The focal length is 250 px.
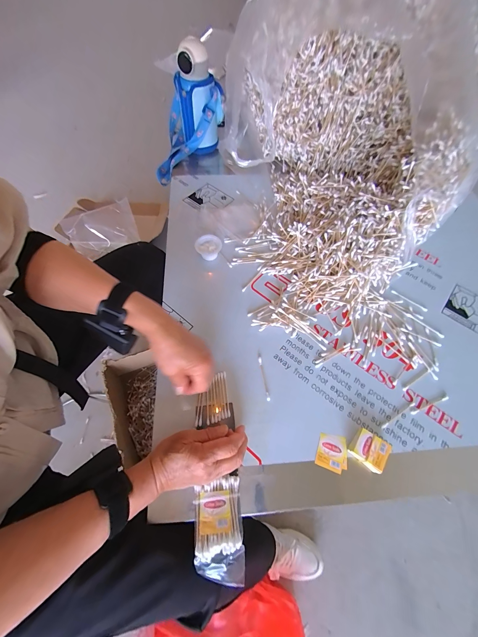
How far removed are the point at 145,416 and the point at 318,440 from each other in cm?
54.4

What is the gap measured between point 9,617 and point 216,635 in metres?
0.528

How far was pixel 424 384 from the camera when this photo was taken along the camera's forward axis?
423 millimetres

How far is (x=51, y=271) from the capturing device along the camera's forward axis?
28.9 centimetres

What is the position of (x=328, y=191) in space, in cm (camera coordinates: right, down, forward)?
(19.3, -27.2, 53.7)

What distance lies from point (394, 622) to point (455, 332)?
0.729 metres

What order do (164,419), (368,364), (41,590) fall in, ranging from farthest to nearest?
(368,364) → (164,419) → (41,590)

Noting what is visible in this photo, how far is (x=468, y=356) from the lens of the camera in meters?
0.447

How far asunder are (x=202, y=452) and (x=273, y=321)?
248 mm

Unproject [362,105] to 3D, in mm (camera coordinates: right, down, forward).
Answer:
(270, -465, 545)

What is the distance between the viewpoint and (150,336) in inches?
12.44

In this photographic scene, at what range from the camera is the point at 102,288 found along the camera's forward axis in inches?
12.46

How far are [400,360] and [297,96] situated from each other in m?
0.606

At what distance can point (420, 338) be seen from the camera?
1.507ft

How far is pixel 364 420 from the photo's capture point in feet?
1.304

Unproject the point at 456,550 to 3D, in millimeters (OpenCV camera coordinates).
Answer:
(603, 645, 692)

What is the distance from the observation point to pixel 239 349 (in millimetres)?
441

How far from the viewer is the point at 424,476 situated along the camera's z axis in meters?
0.363

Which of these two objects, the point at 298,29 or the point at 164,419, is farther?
the point at 298,29

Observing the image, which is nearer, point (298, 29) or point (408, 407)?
point (408, 407)

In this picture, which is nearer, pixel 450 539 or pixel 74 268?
pixel 74 268

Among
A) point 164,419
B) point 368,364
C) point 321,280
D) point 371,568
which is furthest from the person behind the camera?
point 371,568

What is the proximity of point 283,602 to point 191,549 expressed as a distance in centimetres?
42.1
